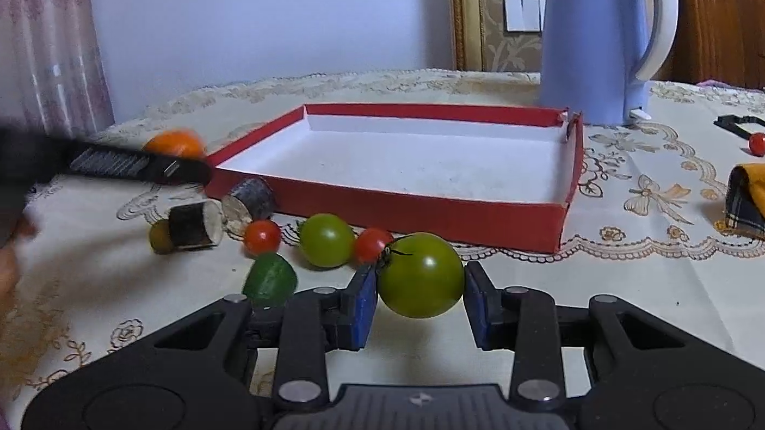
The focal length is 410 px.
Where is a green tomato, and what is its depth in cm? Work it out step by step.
Pixel: (419, 278)
Edges: (420, 233), (420, 318)
Size in the image = 318 - 233 = 85 px
Real size: about 2.9 cm
Depth = focal length * real size / size in the image = 410 * 2.9 / 85 = 14.0 cm
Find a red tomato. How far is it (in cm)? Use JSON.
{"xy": [262, 237], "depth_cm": 25.6}
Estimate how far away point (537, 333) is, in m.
0.075
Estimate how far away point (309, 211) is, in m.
0.299
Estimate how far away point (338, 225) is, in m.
0.243
